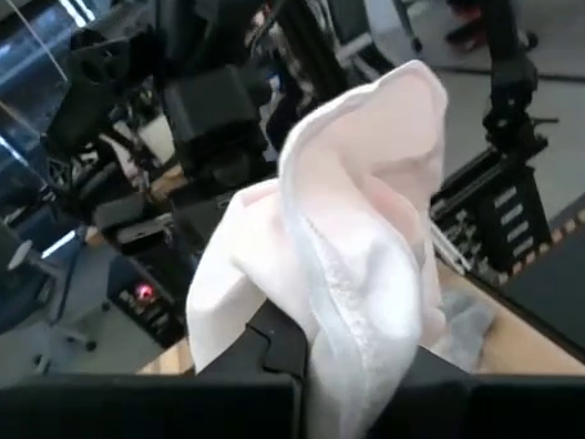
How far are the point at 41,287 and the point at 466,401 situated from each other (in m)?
3.152

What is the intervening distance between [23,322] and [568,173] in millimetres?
3124

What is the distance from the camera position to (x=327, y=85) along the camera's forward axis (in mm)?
561

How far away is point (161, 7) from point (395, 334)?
284 millimetres

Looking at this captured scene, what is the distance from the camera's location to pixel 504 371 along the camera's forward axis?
0.489 meters

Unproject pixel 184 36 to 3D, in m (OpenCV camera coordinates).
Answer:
(-0.072, -0.121, 0.271)

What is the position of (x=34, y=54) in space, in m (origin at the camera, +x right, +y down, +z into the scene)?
(-2.283, -1.454, 3.528)

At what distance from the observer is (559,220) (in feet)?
5.229

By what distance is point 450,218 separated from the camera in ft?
2.389

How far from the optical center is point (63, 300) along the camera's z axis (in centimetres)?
347.4

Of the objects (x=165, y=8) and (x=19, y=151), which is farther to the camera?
(x=19, y=151)

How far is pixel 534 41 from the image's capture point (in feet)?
8.861

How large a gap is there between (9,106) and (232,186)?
13.980ft

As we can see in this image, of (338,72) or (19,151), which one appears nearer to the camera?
(338,72)

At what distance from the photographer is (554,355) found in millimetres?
476

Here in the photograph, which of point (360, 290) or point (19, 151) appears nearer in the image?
point (360, 290)

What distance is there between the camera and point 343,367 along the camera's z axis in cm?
7.1

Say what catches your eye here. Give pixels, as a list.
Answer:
- cloth (350, 231)
